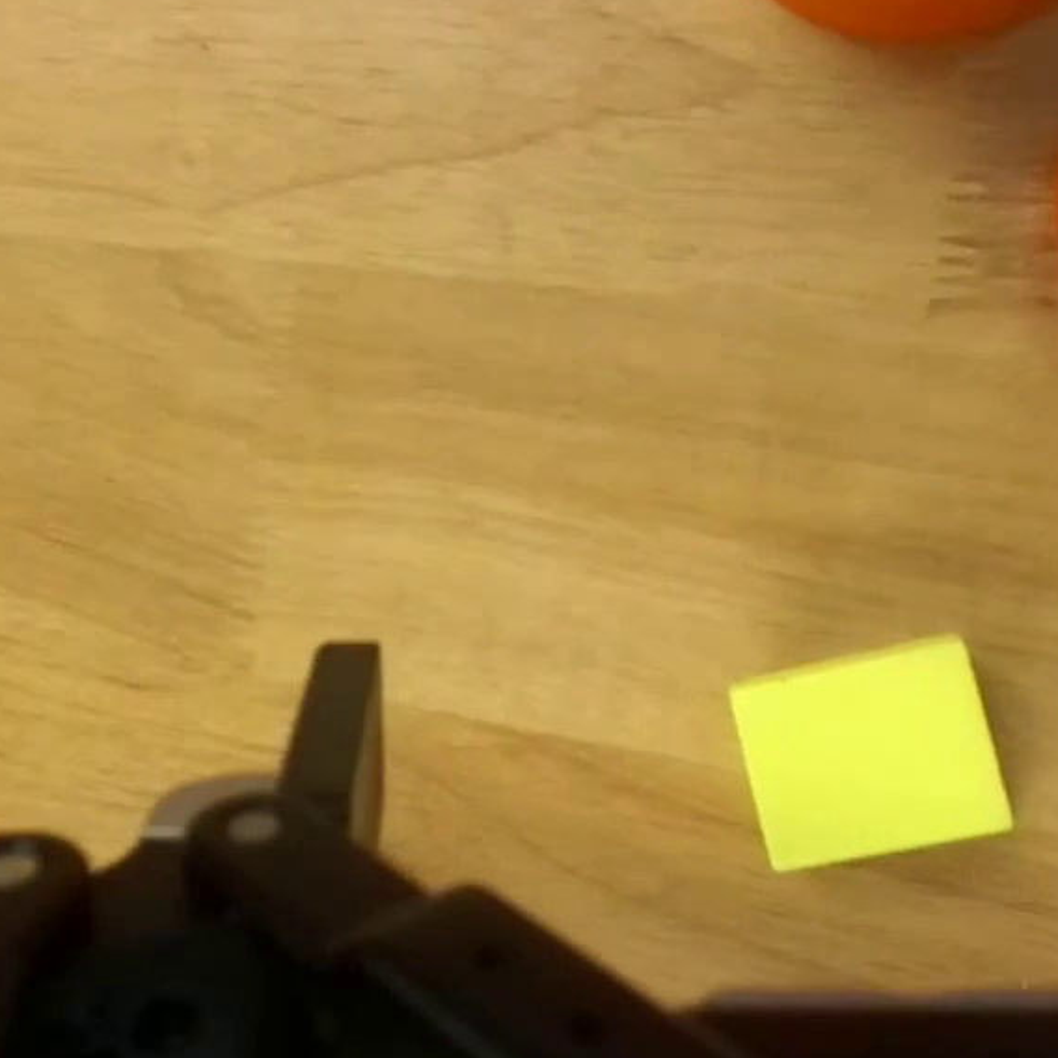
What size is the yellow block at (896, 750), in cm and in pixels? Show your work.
Actual size ≈ 3.3 cm
Endpoints: (750, 785), (988, 729)
Apparent size = √((988 − 750)² + (785 − 729)²) = 244 px
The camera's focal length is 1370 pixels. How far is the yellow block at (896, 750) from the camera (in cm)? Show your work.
Depth = focal length × actual size / apparent size = 1370 × 3.3 / 244 = 18.5 cm
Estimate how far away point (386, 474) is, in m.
0.243
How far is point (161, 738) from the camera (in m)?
0.258
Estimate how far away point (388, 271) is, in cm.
24.2
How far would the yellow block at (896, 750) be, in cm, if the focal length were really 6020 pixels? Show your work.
Depth = focal length × actual size / apparent size = 6020 × 3.3 / 244 = 81.4 cm
